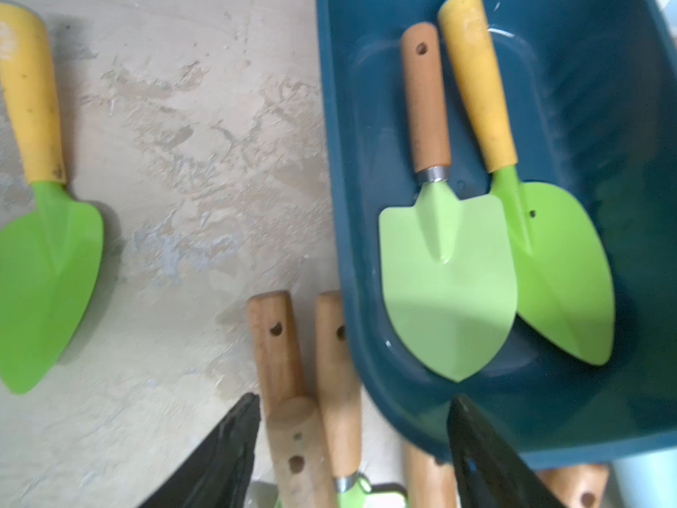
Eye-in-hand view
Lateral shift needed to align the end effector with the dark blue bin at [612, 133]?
5.6 in right
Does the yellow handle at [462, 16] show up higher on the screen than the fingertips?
yes
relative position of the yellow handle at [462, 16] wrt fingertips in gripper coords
2.3 in right / 4.9 in up / 5.5 in forward
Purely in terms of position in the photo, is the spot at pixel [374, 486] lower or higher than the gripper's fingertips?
lower
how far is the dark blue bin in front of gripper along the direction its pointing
4.2 in
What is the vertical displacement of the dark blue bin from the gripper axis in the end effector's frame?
2.7 in up
